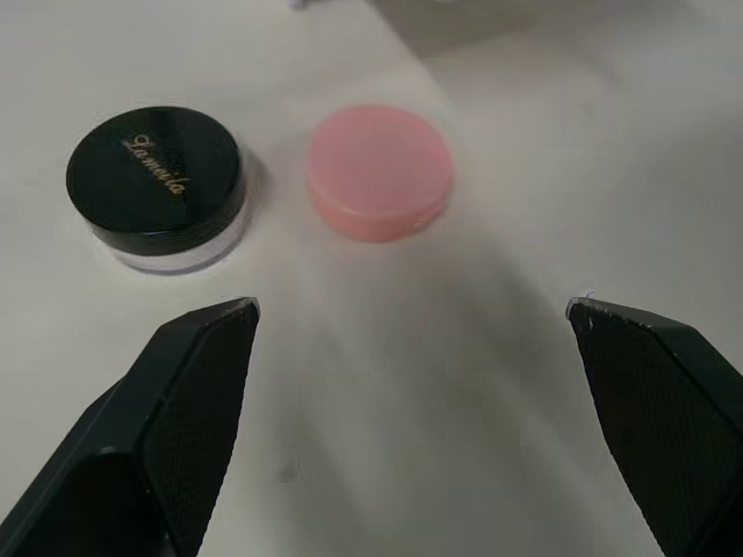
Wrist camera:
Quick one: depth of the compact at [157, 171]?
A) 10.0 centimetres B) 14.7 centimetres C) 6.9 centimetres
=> B
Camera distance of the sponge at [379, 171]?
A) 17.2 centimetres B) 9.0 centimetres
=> A
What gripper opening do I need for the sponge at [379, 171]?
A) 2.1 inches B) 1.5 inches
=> A
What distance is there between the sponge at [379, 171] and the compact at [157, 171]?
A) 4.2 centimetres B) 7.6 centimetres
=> B
